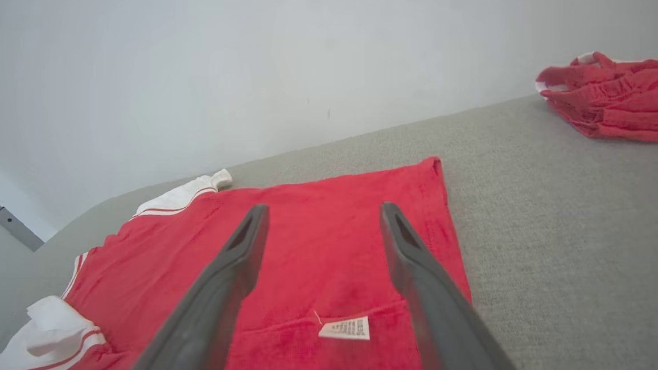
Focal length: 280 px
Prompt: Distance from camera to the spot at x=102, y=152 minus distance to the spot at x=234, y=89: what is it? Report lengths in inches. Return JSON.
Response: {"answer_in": 5.5}

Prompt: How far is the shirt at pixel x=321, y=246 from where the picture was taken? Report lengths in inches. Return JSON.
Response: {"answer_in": 9.2}

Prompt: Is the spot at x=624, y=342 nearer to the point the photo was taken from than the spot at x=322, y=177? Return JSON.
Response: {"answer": true}

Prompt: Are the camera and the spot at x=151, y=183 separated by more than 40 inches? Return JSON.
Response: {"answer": false}

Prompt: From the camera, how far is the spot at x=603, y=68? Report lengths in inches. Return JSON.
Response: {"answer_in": 10.1}

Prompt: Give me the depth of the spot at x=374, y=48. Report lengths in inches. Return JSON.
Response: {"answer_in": 21.1}

